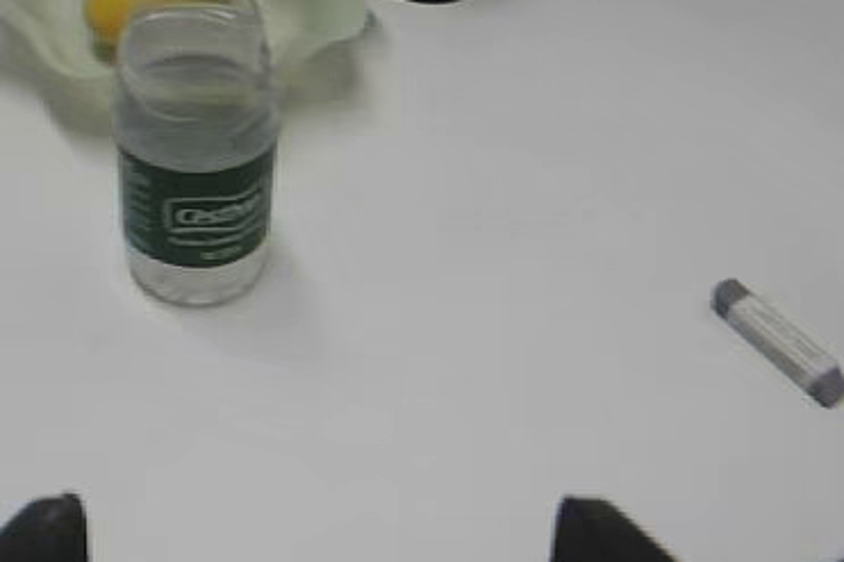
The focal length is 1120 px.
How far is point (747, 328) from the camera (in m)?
0.475
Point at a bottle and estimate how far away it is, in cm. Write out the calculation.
Position in the image: (196, 124)
Edges: (117, 92), (271, 92)
Size in the image = 271 − 117 = 154 px
Physical size ≈ 5.5 cm
Distance from the camera = focal length × physical size ÷ size in the image = 1120 × 5.5 ÷ 154 = 40.0 cm
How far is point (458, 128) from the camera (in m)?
0.559
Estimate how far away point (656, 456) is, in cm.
43.0
